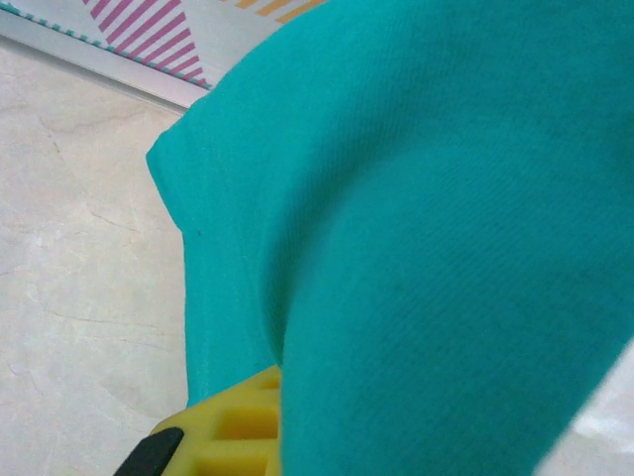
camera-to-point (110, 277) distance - 256 mm
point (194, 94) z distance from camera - 303 mm
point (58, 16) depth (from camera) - 299 mm
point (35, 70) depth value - 292 mm
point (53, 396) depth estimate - 236 mm
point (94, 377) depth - 240 mm
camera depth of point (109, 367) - 242 mm
